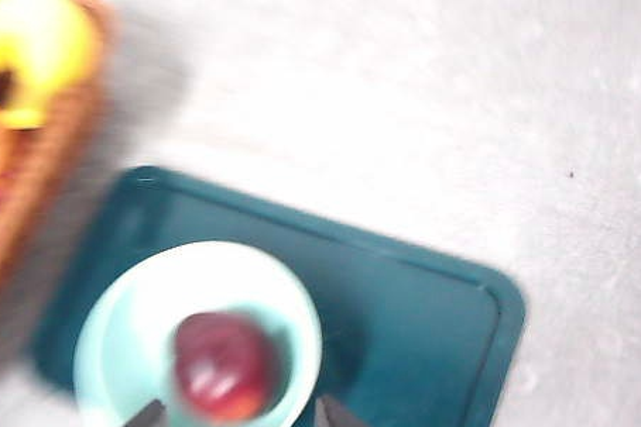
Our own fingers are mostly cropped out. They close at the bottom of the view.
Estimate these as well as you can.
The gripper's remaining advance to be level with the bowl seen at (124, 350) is 7.8 in.
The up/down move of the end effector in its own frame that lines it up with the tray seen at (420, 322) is 3.3 in down.
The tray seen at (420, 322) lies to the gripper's right.
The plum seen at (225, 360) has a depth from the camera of 12.2 in.
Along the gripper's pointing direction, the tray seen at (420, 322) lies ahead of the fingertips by 8.5 in.
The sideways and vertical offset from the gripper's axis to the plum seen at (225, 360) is 0.3 in left and 3.3 in down.
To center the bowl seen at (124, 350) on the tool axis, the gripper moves 2.4 in left and 3.7 in down.
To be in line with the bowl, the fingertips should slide 2.4 in left.
